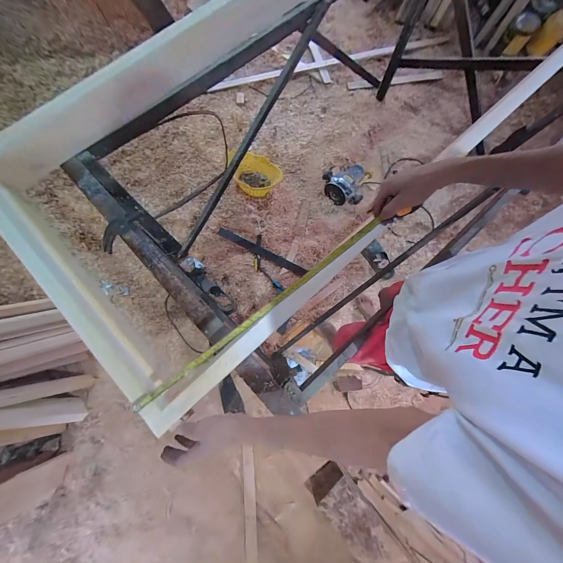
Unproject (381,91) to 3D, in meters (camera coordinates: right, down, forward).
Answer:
(0.668, -1.274, 1.683)

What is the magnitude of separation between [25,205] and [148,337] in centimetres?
89.1

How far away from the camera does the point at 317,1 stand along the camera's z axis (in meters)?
0.900

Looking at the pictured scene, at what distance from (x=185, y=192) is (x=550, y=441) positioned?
5.700ft

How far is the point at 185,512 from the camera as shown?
1.228 metres

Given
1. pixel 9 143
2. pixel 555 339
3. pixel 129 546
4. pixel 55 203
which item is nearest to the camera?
pixel 555 339

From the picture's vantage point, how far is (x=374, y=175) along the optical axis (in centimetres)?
165.9

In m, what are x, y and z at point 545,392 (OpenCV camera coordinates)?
(0.184, 0.077, 0.175)

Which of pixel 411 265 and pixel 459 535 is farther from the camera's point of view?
pixel 411 265

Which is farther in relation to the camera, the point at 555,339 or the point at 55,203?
the point at 55,203

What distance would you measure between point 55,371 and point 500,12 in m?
3.552

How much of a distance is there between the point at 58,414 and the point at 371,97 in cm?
261.6

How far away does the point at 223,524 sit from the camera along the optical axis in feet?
4.006

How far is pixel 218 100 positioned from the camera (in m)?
1.701

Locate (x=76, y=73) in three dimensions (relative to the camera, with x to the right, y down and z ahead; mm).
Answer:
(-1238, -1253, 1512)

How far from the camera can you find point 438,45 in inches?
75.43

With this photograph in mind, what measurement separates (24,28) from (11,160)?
1591mm

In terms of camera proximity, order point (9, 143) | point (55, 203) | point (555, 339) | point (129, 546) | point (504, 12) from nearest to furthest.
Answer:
point (555, 339)
point (9, 143)
point (129, 546)
point (55, 203)
point (504, 12)

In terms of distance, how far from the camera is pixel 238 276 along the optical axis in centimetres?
144.7

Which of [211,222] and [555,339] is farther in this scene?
[211,222]

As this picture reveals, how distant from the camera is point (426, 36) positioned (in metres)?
1.915

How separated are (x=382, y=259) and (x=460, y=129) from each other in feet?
3.744

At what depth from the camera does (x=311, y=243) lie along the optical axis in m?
1.515
